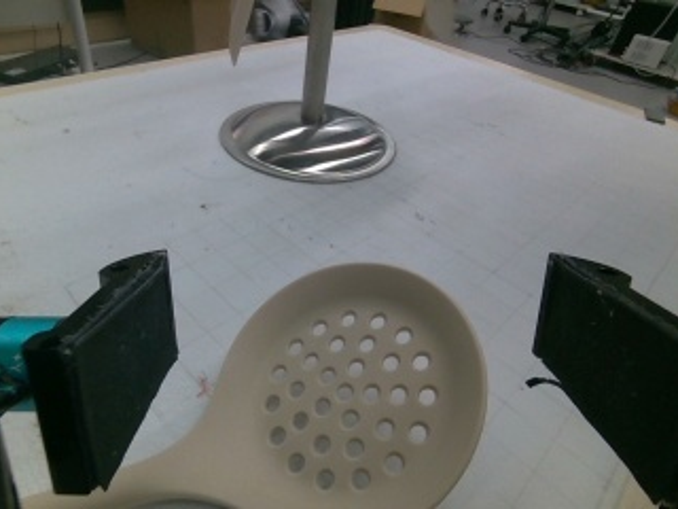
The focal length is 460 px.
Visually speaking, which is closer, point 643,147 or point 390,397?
point 390,397

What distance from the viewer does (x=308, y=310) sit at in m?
0.199

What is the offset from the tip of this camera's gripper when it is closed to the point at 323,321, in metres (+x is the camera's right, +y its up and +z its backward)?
(-0.009, -0.021, -0.084)

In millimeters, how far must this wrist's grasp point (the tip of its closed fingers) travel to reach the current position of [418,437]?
75

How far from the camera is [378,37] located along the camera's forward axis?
67.5cm

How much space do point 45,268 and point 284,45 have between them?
0.454 metres

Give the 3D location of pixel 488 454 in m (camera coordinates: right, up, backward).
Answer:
(0.061, -0.083, -0.194)

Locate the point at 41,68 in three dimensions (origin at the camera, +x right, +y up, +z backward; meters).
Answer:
(-1.317, 0.820, -1.937)

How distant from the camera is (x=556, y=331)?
9.5cm

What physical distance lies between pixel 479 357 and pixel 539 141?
1.178 feet

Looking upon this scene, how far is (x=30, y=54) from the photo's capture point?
207.2 cm

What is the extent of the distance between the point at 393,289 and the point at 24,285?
0.617ft

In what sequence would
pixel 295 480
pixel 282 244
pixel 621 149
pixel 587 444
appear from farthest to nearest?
pixel 621 149
pixel 282 244
pixel 587 444
pixel 295 480

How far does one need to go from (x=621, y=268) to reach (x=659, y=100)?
3005 millimetres

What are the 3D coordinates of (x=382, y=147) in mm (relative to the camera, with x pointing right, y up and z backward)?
(36, 90, -391)

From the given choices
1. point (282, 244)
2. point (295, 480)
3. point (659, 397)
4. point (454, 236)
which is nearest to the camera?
point (659, 397)

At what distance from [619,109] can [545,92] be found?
0.097 meters

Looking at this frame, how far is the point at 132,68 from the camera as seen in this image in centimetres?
46.9

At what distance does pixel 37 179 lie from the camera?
298mm

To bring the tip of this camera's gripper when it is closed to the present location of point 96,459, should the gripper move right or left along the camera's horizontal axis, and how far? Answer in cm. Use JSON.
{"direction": "left", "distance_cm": 3.7}

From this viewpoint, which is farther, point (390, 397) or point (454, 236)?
point (454, 236)

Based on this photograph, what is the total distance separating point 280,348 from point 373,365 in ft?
0.138

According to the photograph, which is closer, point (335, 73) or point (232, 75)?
point (232, 75)

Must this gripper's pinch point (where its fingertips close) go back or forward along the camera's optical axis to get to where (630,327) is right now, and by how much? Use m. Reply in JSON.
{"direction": "back", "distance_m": 0.039}

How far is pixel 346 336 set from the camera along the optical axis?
0.190 meters

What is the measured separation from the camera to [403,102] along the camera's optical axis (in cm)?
48.5

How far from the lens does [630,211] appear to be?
1.212 feet
